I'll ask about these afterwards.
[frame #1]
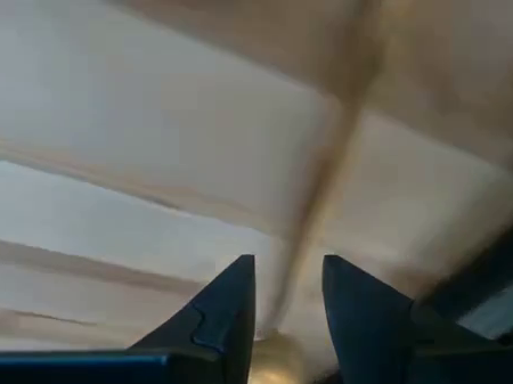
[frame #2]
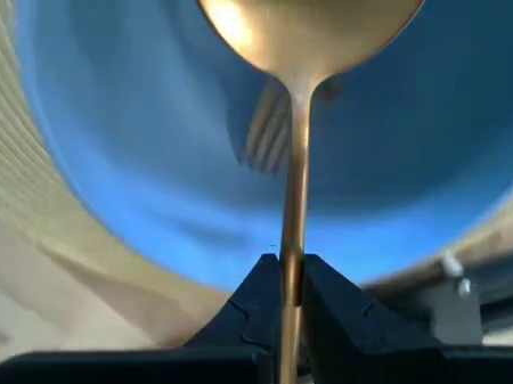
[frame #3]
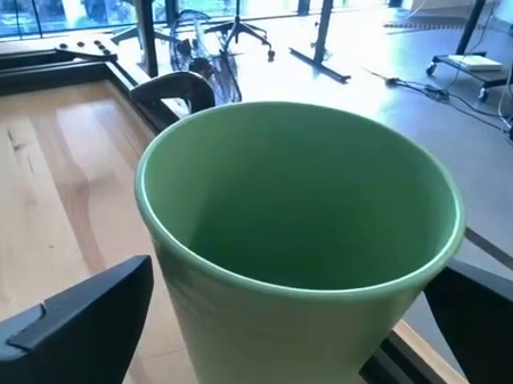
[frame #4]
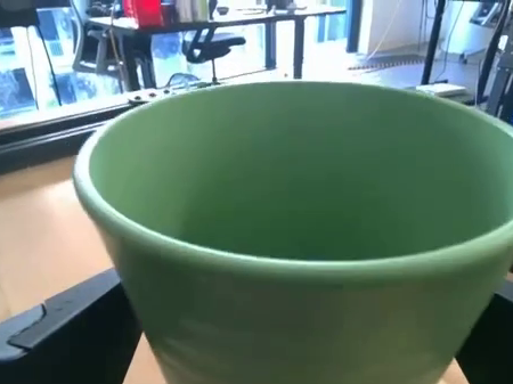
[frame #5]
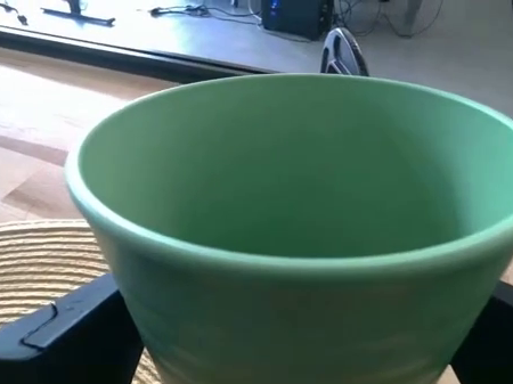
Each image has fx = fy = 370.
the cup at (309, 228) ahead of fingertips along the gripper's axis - 2.0cm.
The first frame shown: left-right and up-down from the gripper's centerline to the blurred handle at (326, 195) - 1.2cm to the right; 1.5cm up.
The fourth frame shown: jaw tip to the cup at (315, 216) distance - 2.5cm.
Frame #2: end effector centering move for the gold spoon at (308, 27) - 0.3cm to the right; 6.6cm up.
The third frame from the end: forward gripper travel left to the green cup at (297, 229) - 2.9cm.
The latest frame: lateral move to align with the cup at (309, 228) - 0.6cm to the right.
